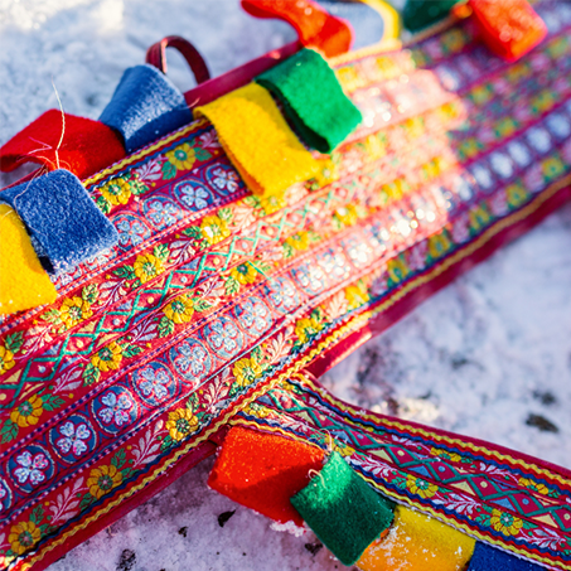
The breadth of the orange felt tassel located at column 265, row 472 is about 0.035 metres.
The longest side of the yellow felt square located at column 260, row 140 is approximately 0.046 metres.
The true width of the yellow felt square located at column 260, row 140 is 0.027 metres.
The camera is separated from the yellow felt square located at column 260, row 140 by 0.419 metres.
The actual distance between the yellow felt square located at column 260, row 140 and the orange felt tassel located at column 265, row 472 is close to 0.137 metres.
